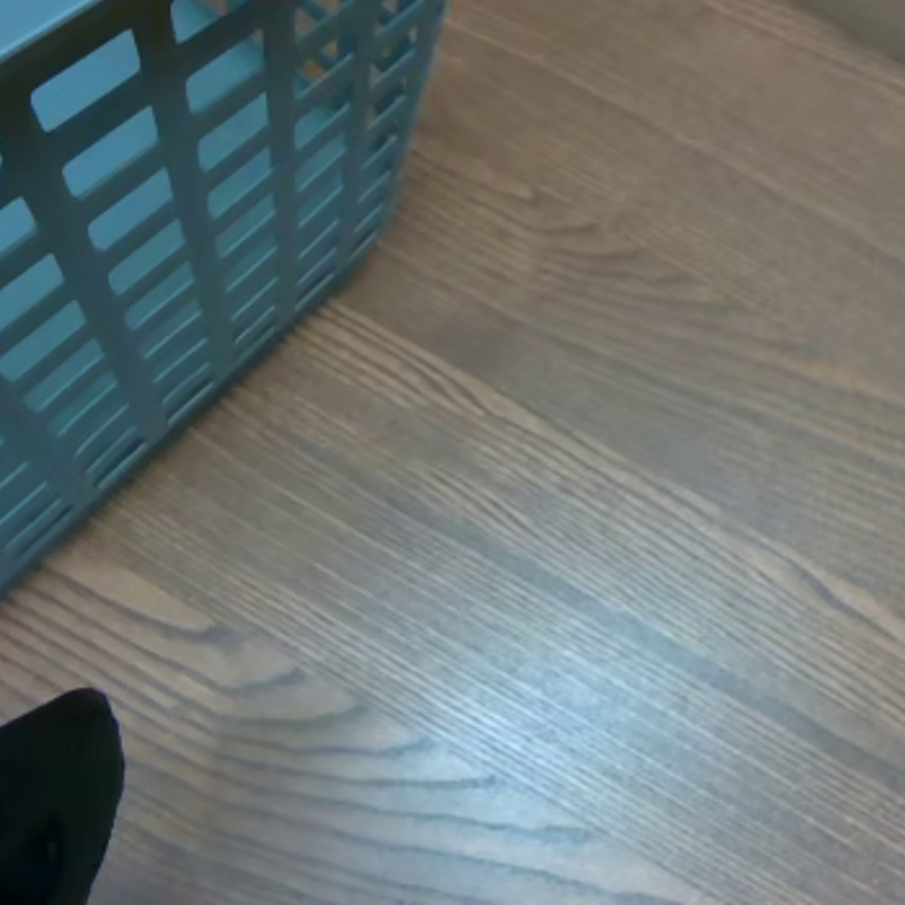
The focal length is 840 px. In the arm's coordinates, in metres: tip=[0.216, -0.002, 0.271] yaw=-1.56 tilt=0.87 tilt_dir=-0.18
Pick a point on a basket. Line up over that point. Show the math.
Basket: at (58, 190)
Spot straight below the gripper: (383, 772)
Error right in the picture ≈ -0.095 m
Error up in the picture ≈ 0.116 m
Picture right, in the arm's axes = (cos(yaw), sin(yaw)) = (cos(-1.56), sin(-1.56)) = (0.011, -1.000)
Picture up, in the arm's axes = (-sin(yaw), cos(yaw)) = (1.000, 0.011)
Move = error right × picture right + error up × picture up = -0.095 × (0.011, -1.000) + 0.116 × (1.000, 0.011) = (0.115, 0.096) m
Goal = tip + move = (0.216, -0.002) + (0.115, 0.096) = (0.331, 0.094) m
Length of the move = √(0.115² + 0.096²) = 0.150 m
Already lined up (within 0.02 m)? 0.150 ≥ 0.02, so no
